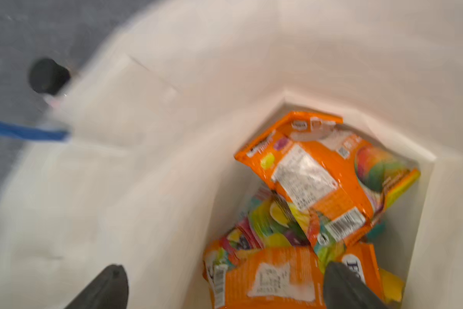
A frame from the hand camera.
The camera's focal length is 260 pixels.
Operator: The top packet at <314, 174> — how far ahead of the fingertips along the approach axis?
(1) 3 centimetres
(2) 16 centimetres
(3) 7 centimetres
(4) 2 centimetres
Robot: (2)
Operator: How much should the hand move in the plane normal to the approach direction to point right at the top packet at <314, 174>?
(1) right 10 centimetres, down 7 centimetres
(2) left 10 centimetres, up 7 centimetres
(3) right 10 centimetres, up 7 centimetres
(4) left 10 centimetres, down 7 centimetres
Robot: (1)
